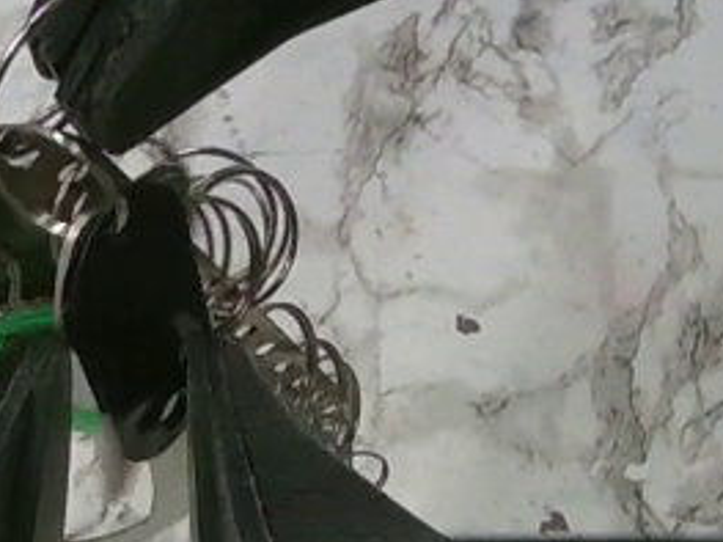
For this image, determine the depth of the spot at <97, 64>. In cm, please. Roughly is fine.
about 12 centimeters

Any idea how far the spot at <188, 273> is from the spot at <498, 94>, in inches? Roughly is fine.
about 14 inches

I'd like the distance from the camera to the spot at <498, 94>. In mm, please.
about 473 millimeters

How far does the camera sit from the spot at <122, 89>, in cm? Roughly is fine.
about 12 centimeters

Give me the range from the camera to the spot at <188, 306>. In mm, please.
about 143 millimeters

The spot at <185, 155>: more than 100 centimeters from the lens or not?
no

